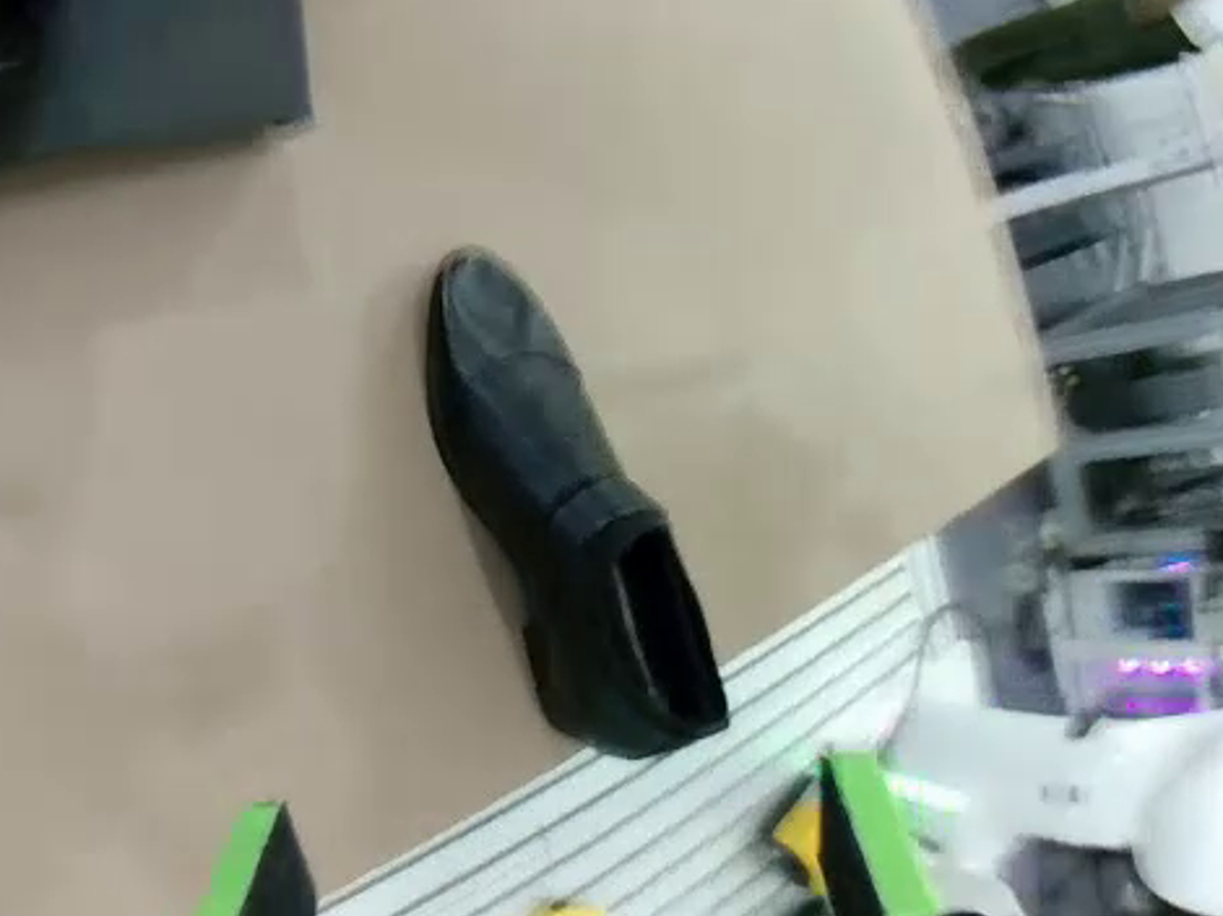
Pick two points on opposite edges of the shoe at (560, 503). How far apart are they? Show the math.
Real size ≈ 26.9 cm
Endpoints: (459, 254), (661, 753)
Apparent size = √((661 − 459)² + (753 − 254)²) = 538 px
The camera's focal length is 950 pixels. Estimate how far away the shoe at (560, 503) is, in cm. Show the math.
Depth = focal length × real size ÷ apparent size = 950 × 26.9 ÷ 538 = 47.5 cm
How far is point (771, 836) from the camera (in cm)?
79.4
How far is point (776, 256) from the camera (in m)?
0.636
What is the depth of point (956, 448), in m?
0.745
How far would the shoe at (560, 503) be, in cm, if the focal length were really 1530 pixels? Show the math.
Depth = focal length × real size ÷ apparent size = 1530 × 26.9 ÷ 538 = 76.5 cm
